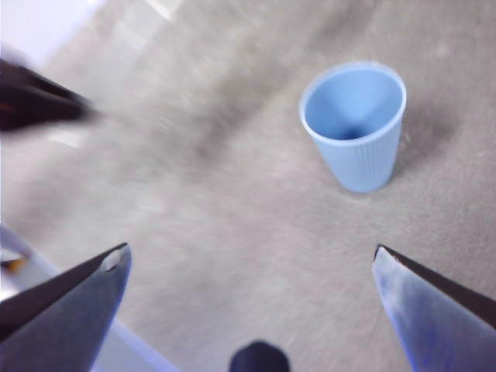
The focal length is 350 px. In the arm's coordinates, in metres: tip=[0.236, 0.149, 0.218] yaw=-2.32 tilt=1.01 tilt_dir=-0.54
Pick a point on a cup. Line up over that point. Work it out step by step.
Cup: at (356, 128)
Where the gripper would land: (327, 349)
Error right in the picture ≈ 0.058 m
Error up in the picture ≈ 0.192 m
Picture right, in the arm's axes = (cos(yaw), sin(yaw)) = (cos(-2.32), sin(-2.32)) = (-0.681, -0.732)
Picture up, in the arm's axes = (-sin(yaw), cos(yaw)) = (0.732, -0.681)
Move = error right · picture right + error up · picture up = 0.058 · (-0.681, -0.732) + 0.192 · (0.732, -0.681) = (0.101, -0.173) m
Target = tip + move = (0.236, 0.149) + (0.101, -0.173) = (0.337, -0.024) m
Length of the move = √(0.101² + (-0.173)²) = 0.200 m
Lined up before moving (within 0.02 m)? 0.200 ≥ 0.02, so no
